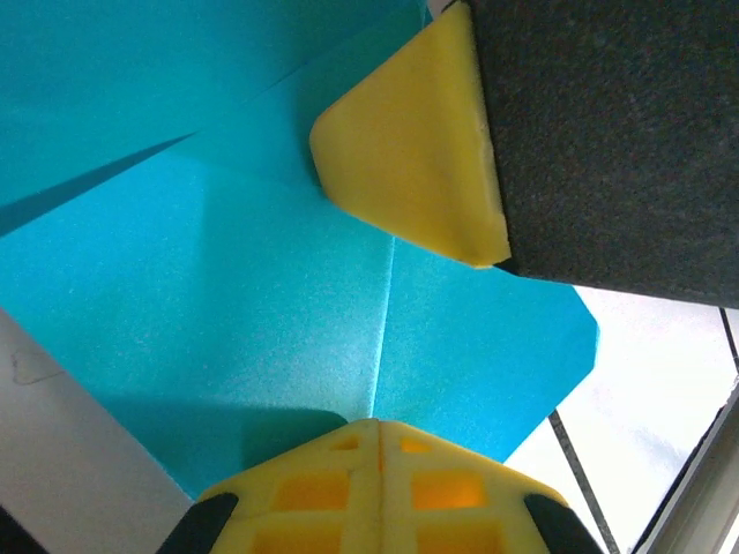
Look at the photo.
**Give the depth of point column 35, row 350 relative to the camera. [cm] No need to be exact.**
7

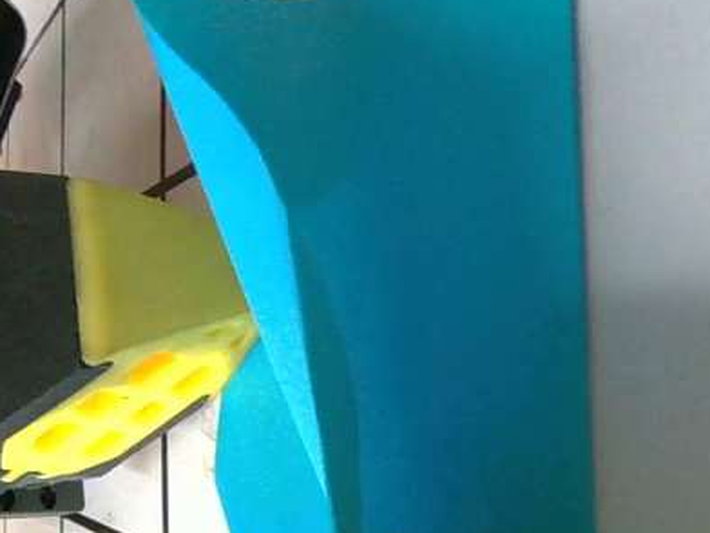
**Give the depth of point column 239, row 508 relative to the camera. [cm] No need to be exact.**
14

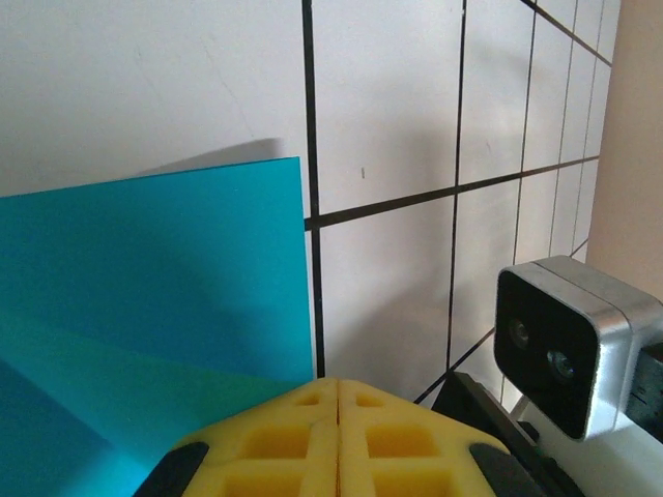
**Give the depth of point column 595, row 431 relative to the camera. [cm] No need to be exact.**
12

